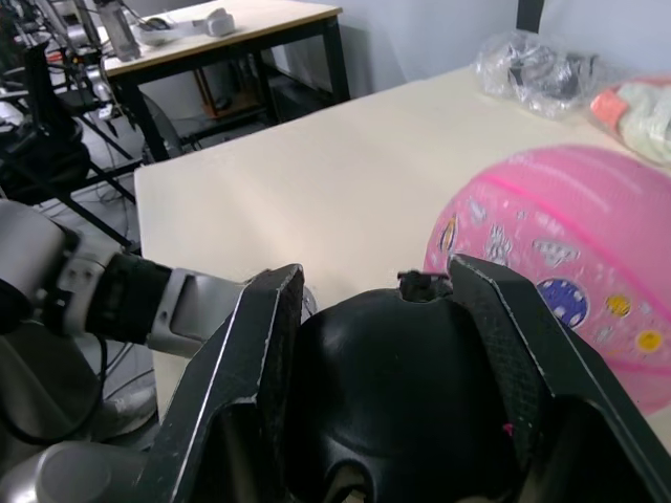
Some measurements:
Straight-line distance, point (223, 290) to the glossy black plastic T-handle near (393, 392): 25.5 cm.
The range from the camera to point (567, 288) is 20.8 cm.
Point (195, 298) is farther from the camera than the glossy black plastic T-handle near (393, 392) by 22.7 cm.
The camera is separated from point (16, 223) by 26.1 cm.
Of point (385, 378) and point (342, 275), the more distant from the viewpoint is point (342, 275).
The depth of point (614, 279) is 20.2 cm.
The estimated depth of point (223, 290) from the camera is 30.8 cm.
